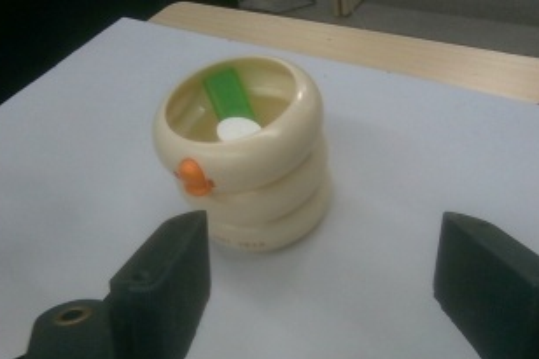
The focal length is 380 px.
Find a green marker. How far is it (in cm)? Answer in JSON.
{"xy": [238, 126], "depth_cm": 21.9}
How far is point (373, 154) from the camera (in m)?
0.309
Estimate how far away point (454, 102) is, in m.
0.332
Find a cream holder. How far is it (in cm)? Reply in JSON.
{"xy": [254, 179], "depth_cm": 20.5}
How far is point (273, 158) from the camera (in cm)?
20.2
